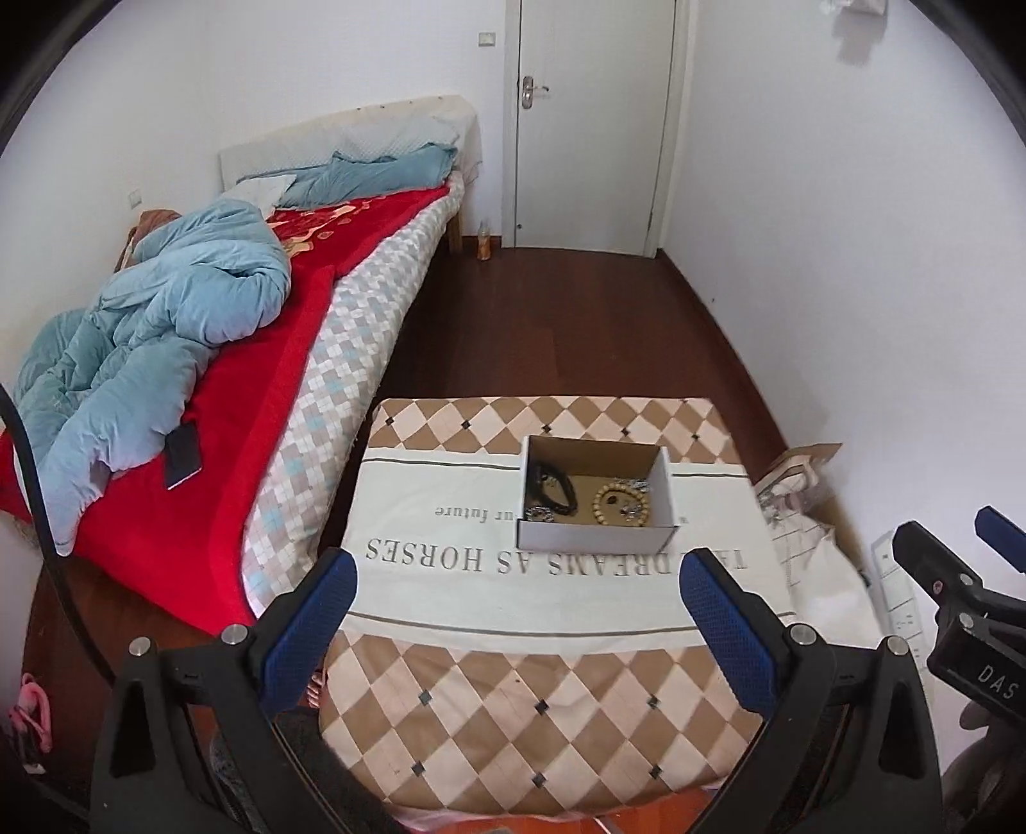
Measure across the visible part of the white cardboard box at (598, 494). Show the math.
Actual size ≈ 14.1 cm
Opposite edges: (595, 553), (602, 441)
Size in the image = √((602 - 595)² + (553 - 441)²) = 112 px
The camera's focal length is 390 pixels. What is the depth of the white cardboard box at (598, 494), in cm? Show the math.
Distance = focal length × actual size / size in the image = 390 × 14.1 / 112 = 49.1 cm
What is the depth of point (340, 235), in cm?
111.0
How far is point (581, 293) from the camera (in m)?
1.794
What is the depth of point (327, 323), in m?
0.724
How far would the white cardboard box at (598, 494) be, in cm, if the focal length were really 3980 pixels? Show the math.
Distance = focal length × actual size / size in the image = 3980 × 14.1 / 112 = 501.1 cm
